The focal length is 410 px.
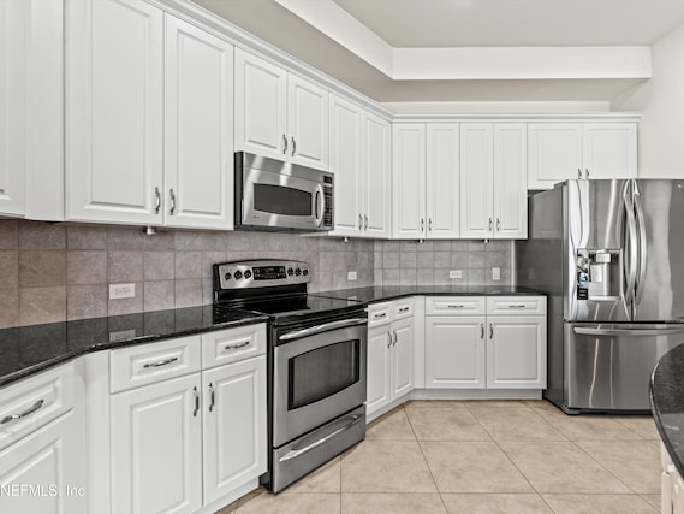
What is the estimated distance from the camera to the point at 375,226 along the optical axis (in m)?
3.54

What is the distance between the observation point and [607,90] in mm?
3783

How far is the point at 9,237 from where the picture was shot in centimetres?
176

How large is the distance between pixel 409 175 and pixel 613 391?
7.83 feet

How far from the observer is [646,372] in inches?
123

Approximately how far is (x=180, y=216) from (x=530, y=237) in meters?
3.03

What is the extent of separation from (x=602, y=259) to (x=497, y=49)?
1929 millimetres

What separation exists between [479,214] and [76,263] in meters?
3.15

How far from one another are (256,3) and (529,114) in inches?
101

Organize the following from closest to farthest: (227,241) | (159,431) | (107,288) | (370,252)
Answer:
(159,431) < (107,288) < (227,241) < (370,252)

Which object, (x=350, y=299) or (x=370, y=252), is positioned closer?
(x=350, y=299)

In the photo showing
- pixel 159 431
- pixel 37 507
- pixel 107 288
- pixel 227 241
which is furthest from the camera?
pixel 227 241

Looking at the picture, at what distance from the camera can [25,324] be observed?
180 cm

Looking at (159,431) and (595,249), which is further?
(595,249)

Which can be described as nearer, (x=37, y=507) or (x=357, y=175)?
(x=37, y=507)

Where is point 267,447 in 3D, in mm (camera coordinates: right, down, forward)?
(-394, 1003, 2151)

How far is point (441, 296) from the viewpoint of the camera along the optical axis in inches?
138

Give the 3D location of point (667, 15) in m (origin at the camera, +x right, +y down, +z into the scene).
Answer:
(2.40, -1.78, 3.05)

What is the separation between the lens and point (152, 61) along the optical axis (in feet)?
6.45

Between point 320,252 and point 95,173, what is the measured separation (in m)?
1.93

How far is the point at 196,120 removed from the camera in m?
2.16

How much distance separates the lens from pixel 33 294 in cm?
183

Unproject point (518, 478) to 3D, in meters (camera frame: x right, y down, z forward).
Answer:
(0.99, 1.24, 2.30)
